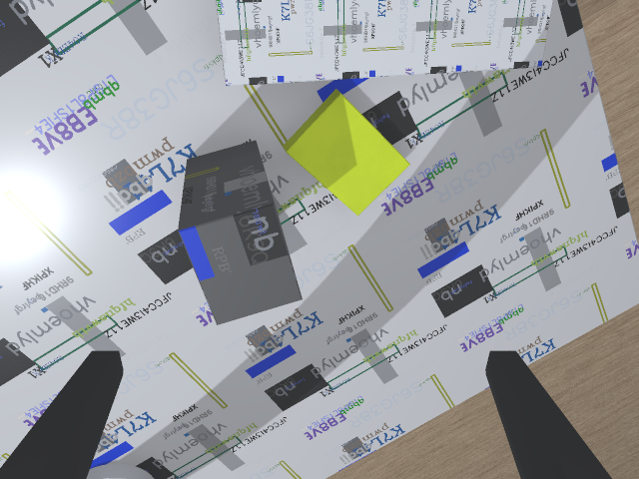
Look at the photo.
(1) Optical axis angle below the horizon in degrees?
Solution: 61
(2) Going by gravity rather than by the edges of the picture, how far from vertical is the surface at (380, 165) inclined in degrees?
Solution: 90
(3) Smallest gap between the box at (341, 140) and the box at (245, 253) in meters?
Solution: 0.02
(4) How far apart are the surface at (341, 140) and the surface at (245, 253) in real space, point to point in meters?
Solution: 0.14
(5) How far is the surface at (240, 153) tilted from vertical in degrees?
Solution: 0
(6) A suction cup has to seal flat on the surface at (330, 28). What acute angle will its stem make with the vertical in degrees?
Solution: 0
